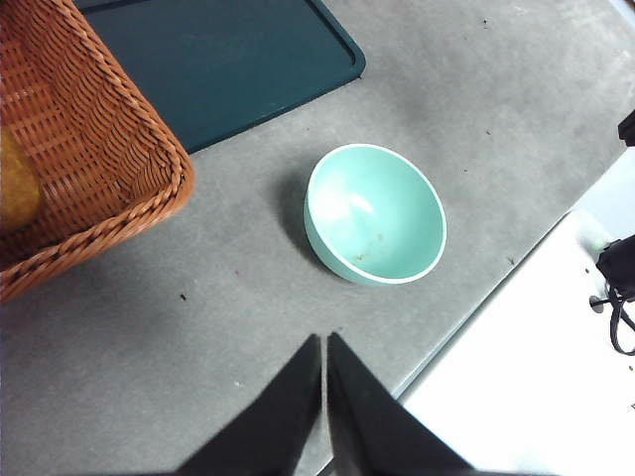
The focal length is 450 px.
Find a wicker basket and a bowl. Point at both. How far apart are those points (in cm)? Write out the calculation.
Wicker basket: pixel (90, 149), depth: about 32.9 cm
Bowl: pixel (376, 212), depth: about 40.6 cm
Offset across the image: about 22.0 cm
Depth offset = 40.6 - 32.9 = 7.7 cm
Total distance = sqrt(offset across the image^2 + depth offset^2) = sqrt(22.0^2 + 7.7^2) = 23.3 cm
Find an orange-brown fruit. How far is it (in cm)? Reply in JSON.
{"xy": [15, 187], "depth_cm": 25.7}
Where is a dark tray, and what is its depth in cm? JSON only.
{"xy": [219, 59], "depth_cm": 41.4}
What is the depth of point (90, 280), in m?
0.302
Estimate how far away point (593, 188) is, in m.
0.563
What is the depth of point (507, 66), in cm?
59.6
